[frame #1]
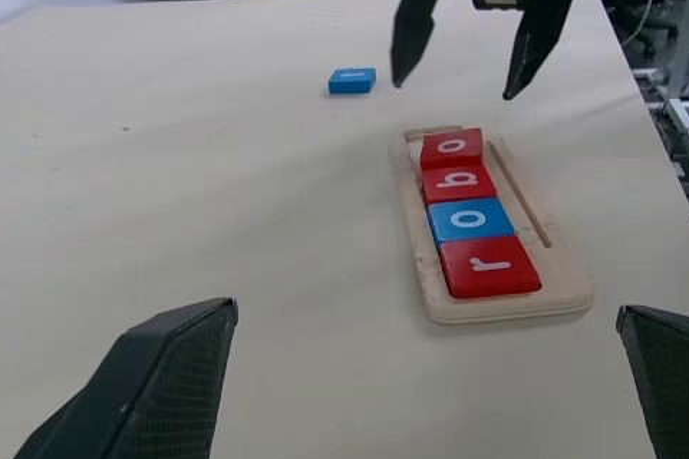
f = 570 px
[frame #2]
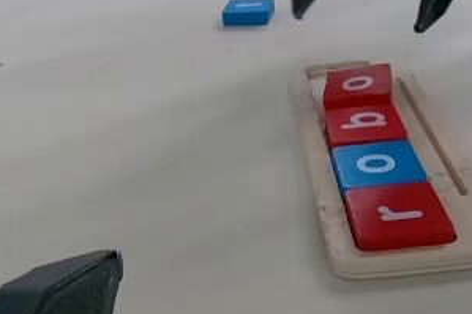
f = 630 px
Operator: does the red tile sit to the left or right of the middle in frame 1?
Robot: right
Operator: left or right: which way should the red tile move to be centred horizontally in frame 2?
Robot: left
